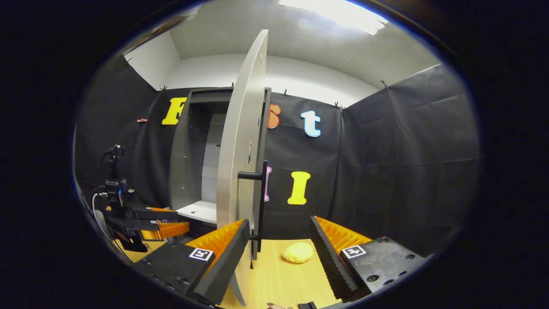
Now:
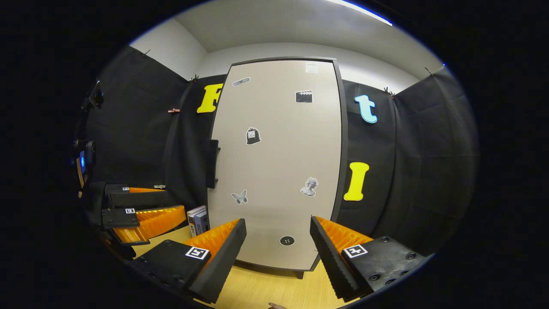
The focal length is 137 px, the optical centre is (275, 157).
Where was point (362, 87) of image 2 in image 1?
[311, 102]
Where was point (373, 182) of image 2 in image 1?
[315, 189]
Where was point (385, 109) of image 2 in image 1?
[331, 123]
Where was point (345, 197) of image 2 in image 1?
[289, 201]
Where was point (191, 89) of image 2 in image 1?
[158, 99]
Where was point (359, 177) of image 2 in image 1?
[301, 184]
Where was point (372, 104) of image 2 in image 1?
[317, 119]
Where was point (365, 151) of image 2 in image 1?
[306, 161]
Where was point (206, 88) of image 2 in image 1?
[172, 100]
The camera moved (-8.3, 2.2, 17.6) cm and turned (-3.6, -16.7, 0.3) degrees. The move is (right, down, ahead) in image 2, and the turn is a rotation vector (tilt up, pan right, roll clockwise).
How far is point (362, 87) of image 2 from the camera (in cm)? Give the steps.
In image 1: (311, 102)
Lens distortion: too large to triangulate
Depth: about 94.2 cm
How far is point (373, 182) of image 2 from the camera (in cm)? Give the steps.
In image 1: (315, 189)
Lens distortion: too large to triangulate
Depth: about 87.4 cm
